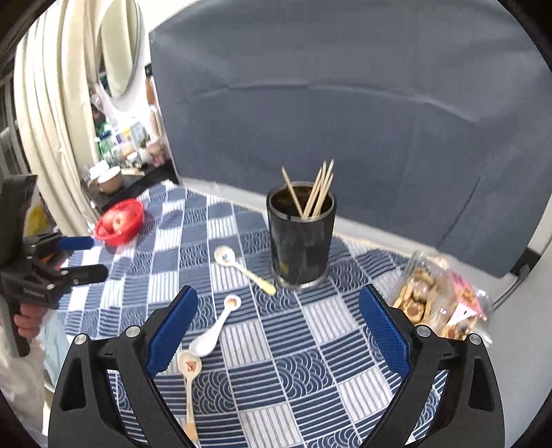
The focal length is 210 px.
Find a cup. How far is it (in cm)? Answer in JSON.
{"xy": [300, 245], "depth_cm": 31.3}
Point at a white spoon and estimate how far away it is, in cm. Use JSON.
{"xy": [214, 331], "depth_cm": 31.5}
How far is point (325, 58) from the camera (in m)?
0.293
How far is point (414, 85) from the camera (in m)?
0.239
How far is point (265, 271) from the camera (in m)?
0.419
